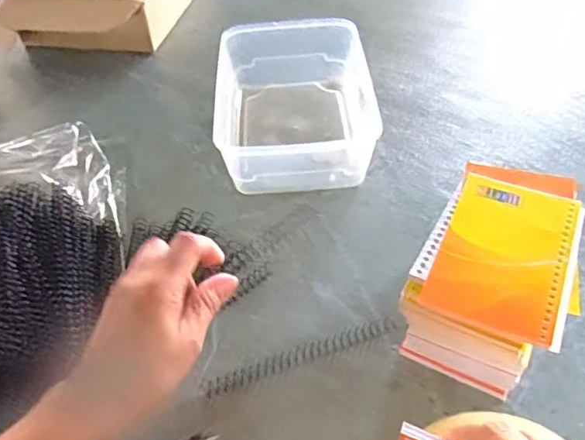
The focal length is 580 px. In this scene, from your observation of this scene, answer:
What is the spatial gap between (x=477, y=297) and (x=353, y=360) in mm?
118

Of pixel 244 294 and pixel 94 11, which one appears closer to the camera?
pixel 244 294

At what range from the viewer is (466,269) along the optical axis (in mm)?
386

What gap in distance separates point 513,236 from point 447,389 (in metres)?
0.12

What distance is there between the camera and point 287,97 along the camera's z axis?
0.69 meters

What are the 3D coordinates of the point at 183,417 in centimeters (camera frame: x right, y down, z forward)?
(-7.8, 14.2, 41.8)

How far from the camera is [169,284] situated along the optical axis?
343 millimetres

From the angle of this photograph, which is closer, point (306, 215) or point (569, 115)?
point (306, 215)

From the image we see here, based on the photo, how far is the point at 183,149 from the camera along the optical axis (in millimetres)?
636

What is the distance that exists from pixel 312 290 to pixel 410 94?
0.32 m

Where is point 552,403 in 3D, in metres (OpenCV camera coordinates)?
(0.186, 0.131, 0.418)

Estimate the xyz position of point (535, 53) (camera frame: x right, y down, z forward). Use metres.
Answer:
(0.322, -0.221, 0.769)

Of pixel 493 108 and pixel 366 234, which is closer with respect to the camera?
pixel 366 234

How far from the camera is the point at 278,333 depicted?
18.50 inches

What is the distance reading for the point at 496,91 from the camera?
0.70m

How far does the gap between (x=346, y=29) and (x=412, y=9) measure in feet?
0.89

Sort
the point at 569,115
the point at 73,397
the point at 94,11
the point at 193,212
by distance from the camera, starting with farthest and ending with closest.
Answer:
the point at 94,11
the point at 569,115
the point at 193,212
the point at 73,397

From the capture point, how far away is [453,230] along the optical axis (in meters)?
0.41

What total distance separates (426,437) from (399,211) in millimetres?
303

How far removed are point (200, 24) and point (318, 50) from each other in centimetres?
23.6

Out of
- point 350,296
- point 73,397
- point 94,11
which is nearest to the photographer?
point 73,397

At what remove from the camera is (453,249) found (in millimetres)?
399

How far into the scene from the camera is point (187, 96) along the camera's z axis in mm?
709
